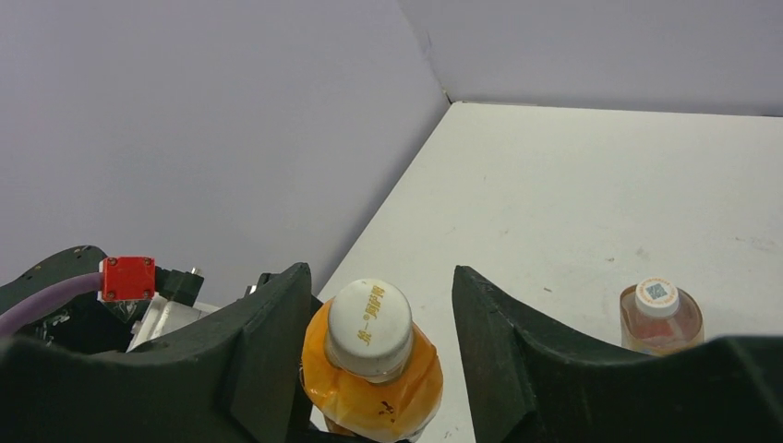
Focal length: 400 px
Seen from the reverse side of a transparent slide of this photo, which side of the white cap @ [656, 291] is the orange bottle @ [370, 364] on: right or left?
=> right
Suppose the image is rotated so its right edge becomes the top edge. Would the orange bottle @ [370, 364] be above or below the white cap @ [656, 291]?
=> below
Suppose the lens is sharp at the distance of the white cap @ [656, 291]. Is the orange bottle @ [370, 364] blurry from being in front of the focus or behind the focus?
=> in front of the focus
